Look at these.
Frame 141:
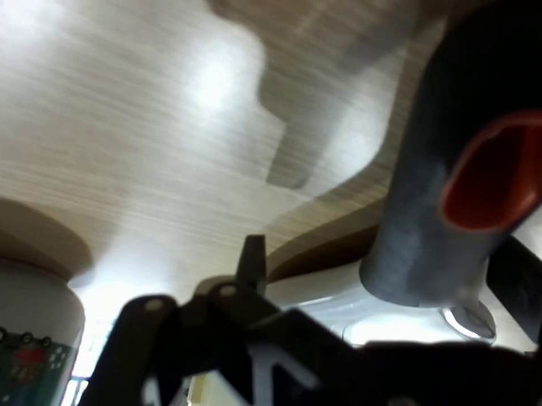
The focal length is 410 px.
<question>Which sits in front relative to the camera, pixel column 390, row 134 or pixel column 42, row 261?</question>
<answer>pixel column 390, row 134</answer>
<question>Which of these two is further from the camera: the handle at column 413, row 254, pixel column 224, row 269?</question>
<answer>pixel column 224, row 269</answer>
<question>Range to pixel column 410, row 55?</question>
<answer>0.09 m</answer>
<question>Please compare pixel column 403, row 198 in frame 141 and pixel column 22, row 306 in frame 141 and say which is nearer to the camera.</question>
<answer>pixel column 403, row 198 in frame 141</answer>
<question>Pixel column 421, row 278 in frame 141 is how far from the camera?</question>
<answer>0.12 m</answer>
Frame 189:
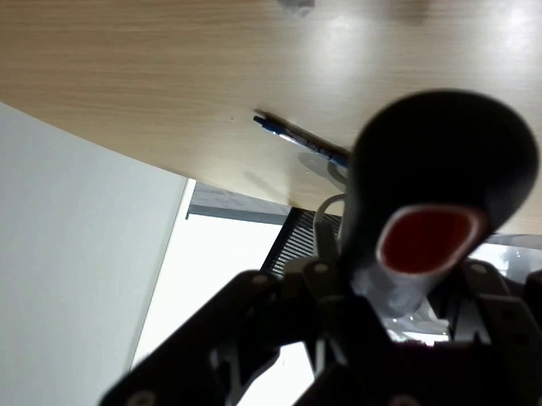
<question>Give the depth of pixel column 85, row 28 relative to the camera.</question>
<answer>0.32 m</answer>
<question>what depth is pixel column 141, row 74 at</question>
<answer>0.37 m</answer>
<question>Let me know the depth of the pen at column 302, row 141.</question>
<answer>0.40 m</answer>
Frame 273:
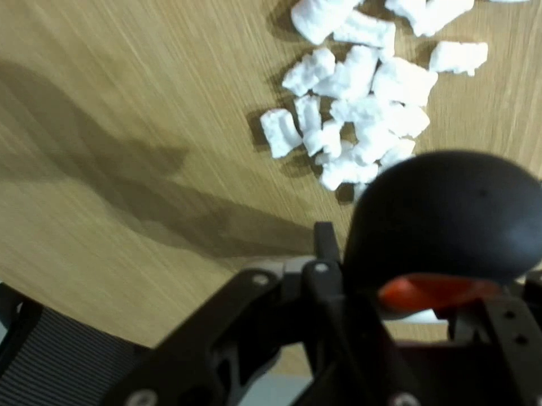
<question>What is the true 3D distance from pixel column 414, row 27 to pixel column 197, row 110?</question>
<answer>0.12 m</answer>
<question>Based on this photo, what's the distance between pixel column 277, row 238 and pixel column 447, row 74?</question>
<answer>0.17 m</answer>
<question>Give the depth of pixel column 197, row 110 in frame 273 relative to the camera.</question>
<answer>0.24 m</answer>
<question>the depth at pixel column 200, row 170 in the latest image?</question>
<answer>0.28 m</answer>
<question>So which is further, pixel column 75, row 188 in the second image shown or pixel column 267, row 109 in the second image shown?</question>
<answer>pixel column 75, row 188 in the second image shown</answer>
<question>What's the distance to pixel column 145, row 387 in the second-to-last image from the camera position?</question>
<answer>0.08 m</answer>
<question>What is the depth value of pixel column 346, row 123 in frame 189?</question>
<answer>0.35 m</answer>
